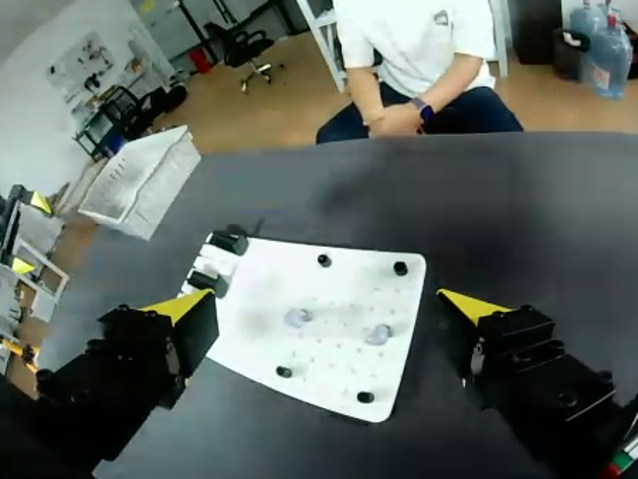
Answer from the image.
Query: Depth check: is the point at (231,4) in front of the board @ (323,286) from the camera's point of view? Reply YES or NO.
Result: NO
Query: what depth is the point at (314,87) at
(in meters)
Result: About 2.163 m
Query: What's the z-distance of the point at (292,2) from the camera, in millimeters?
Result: About 2832 mm
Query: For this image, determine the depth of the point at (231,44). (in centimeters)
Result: About 212.0 cm
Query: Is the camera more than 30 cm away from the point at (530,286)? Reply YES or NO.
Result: NO
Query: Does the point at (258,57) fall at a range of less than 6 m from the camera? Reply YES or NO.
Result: YES
